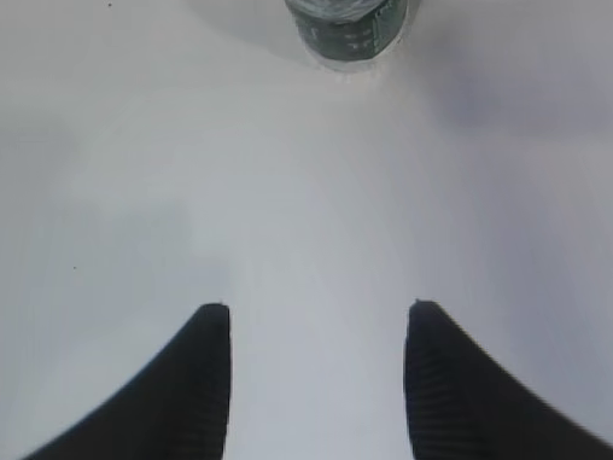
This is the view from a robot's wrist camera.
**Question:** what is distance of the point at (x=15, y=236) to the camera
(Unit: inches) No need to be exact.
**Answer:** 14 inches

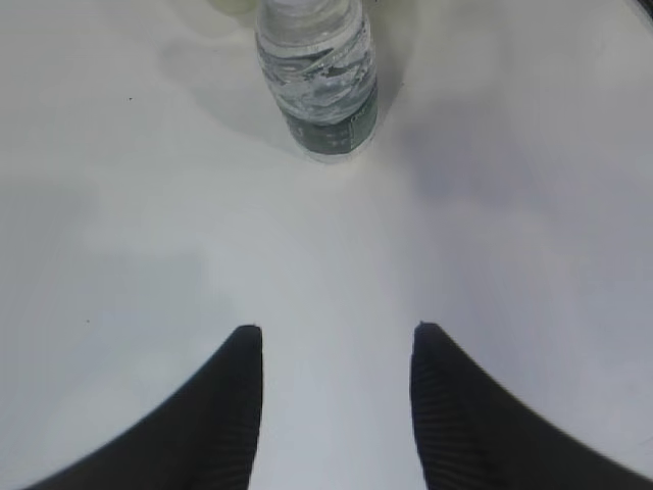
**Question:** what is distance of the bare desk at (x=154, y=226) to the camera
(Unit: inches) No need to be exact.
**Answer:** 14 inches

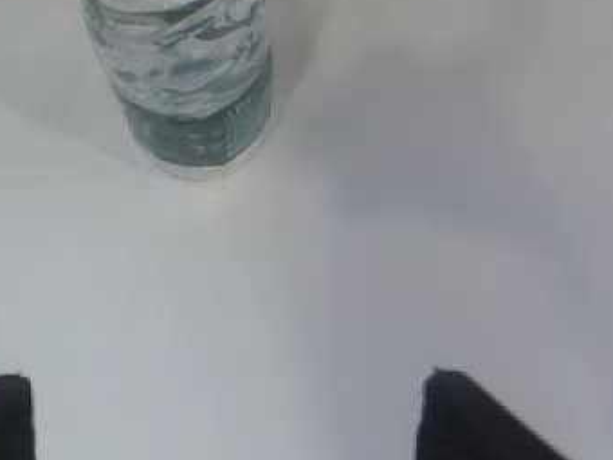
**Question:** what is distance of the point at (x=420, y=365) to the camera
(Unit: inches) No need to be exact.
**Answer:** 14 inches

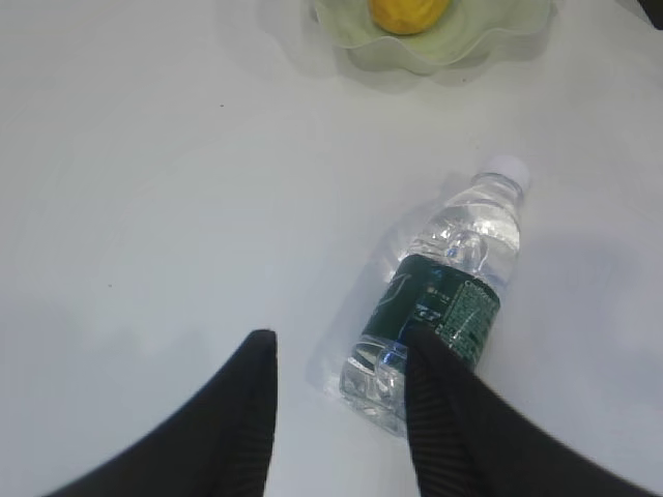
**Question:** what is distance of the point at (x=165, y=374) to the camera
(Unit: inches) No need to be exact.
**Answer:** 12 inches

